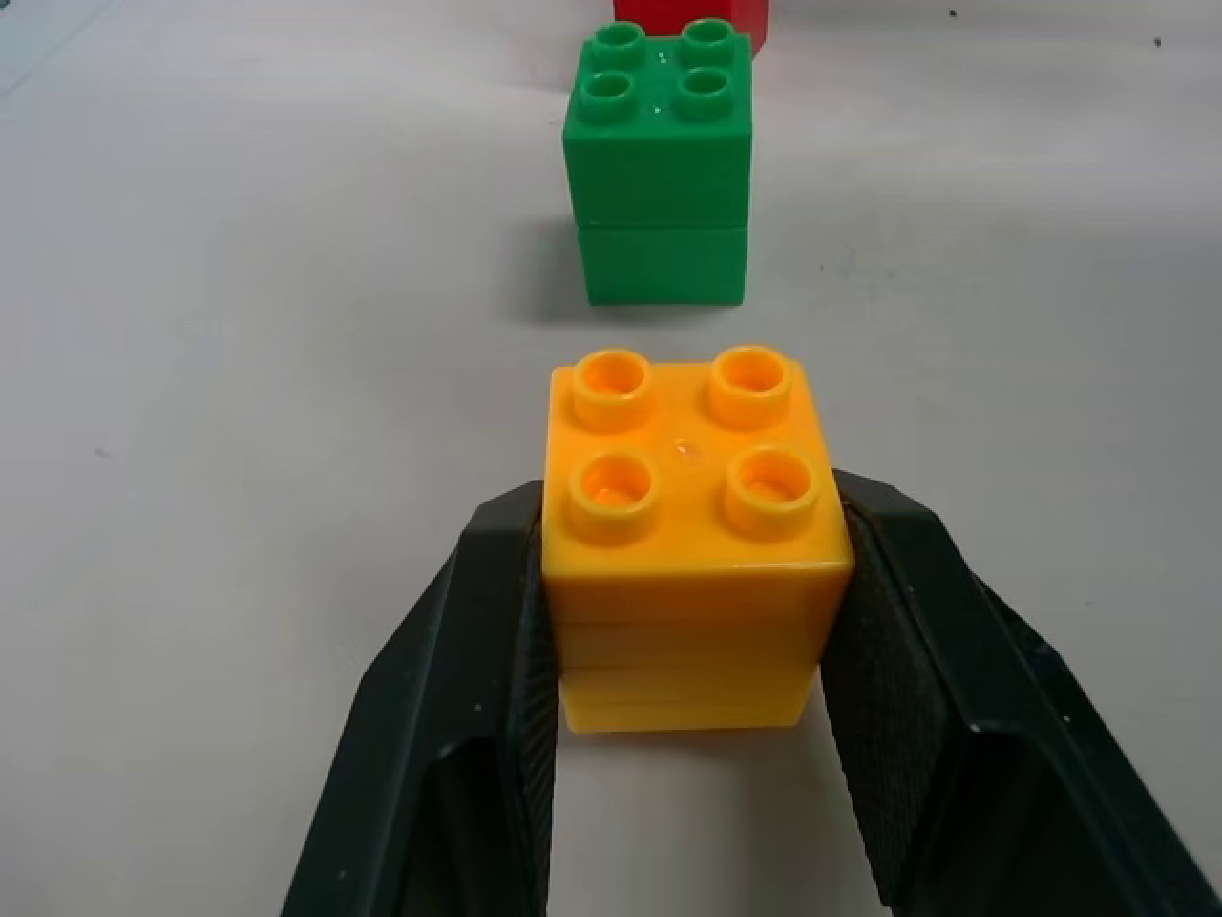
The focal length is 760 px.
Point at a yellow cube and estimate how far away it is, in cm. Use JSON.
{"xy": [690, 535], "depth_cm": 7.6}
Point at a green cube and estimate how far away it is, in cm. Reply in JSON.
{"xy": [663, 161], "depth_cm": 12.3}
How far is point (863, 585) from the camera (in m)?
0.074
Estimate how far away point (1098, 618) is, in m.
0.101
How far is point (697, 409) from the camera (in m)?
0.088
